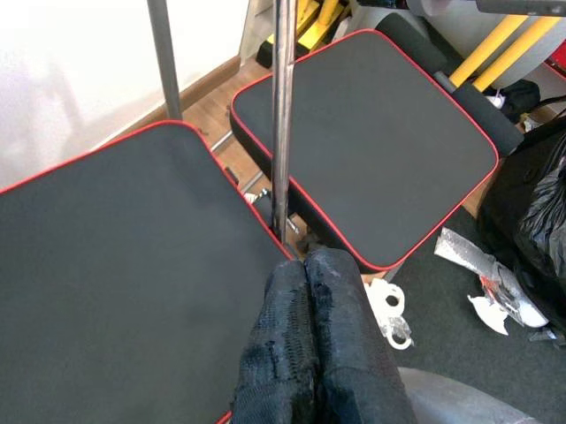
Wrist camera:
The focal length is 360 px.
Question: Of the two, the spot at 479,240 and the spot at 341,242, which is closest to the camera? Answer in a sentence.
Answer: That's the spot at 341,242.

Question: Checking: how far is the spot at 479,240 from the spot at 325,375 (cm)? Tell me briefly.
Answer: 111.6 cm

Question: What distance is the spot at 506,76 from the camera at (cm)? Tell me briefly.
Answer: Depth: 102.0 cm.

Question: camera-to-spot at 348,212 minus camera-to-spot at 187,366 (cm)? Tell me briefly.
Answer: Around 10.8 cm deeper.

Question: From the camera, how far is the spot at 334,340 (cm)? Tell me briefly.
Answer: Around 6.6 cm.

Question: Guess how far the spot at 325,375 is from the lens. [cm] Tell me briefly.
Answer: Looks like 6.2 cm.

